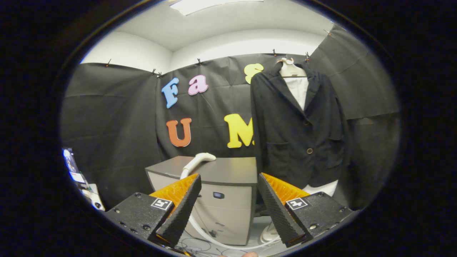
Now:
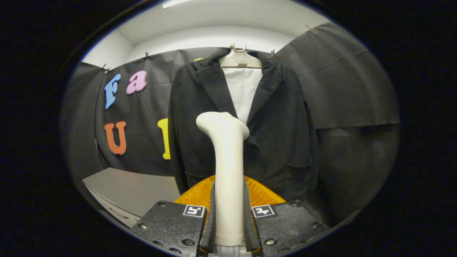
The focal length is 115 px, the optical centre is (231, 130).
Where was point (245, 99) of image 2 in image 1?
[300, 98]
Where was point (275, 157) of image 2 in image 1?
[320, 131]
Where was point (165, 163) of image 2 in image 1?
[229, 151]
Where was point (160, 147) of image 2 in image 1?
[225, 138]
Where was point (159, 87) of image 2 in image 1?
[221, 89]
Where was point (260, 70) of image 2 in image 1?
[306, 78]
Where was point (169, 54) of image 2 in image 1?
[222, 61]
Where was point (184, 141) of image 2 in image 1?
[269, 123]
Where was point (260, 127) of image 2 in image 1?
[311, 114]
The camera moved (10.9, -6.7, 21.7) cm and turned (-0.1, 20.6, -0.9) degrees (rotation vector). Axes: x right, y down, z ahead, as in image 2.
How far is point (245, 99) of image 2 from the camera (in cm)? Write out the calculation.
In image 1: (300, 98)
Lens distortion: too large to triangulate
Estimated depth ≈ 29.6 cm
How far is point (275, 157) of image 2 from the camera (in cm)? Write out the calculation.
In image 1: (320, 131)
Lens distortion: too large to triangulate
Estimated depth ≈ 27.1 cm
